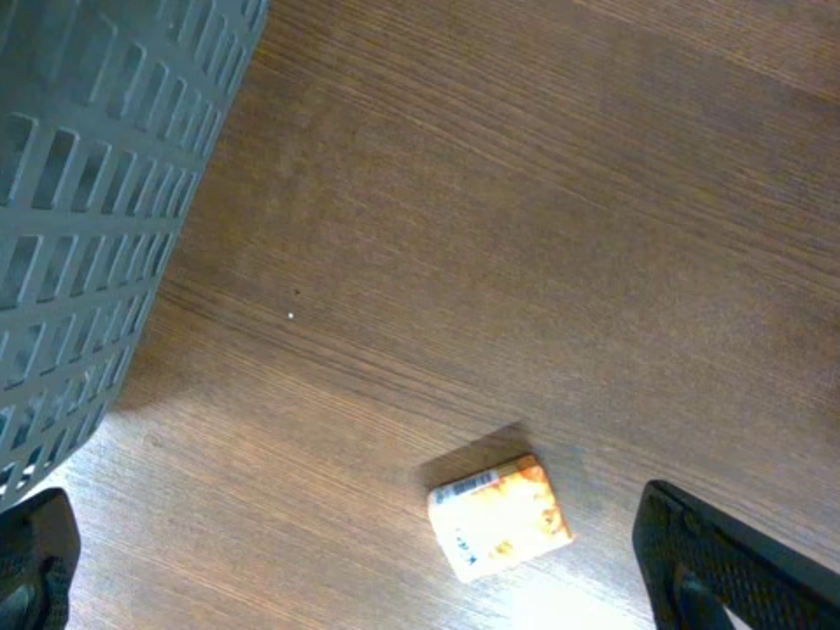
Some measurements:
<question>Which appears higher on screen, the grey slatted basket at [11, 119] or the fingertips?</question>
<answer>The grey slatted basket at [11, 119] is higher in the camera image.</answer>
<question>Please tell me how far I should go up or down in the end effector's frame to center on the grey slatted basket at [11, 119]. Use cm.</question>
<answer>You'd move 5.3 cm up.</answer>
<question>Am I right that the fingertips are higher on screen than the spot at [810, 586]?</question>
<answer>Yes.</answer>
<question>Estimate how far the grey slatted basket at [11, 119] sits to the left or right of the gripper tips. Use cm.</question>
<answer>Looks like 9.3 cm left.</answer>
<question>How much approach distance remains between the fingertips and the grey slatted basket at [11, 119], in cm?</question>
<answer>Still 8.8 cm.</answer>
